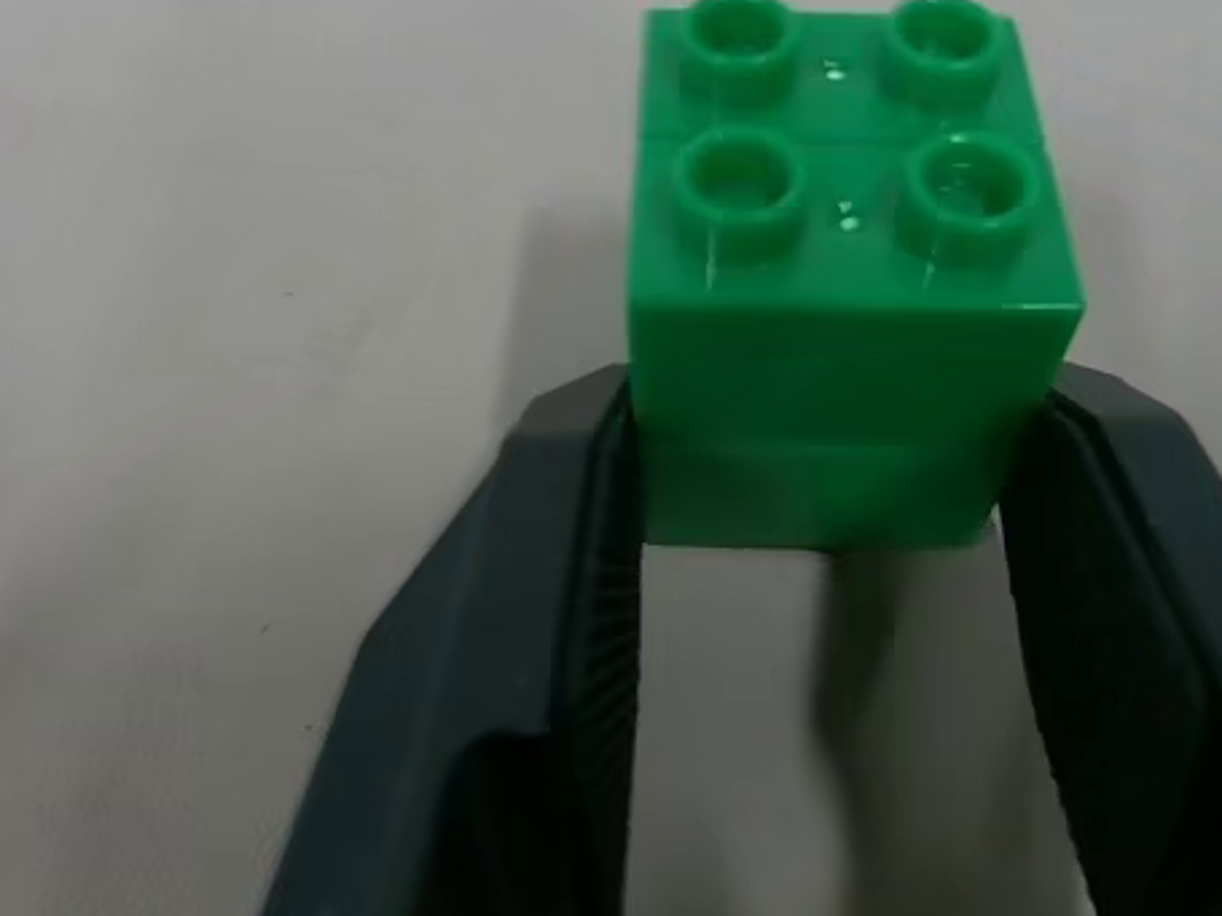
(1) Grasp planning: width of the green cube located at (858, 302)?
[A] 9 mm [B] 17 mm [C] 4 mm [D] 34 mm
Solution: [D] 34 mm
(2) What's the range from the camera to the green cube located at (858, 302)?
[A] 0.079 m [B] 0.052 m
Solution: [A] 0.079 m
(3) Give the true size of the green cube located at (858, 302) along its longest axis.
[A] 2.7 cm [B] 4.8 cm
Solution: [B] 4.8 cm
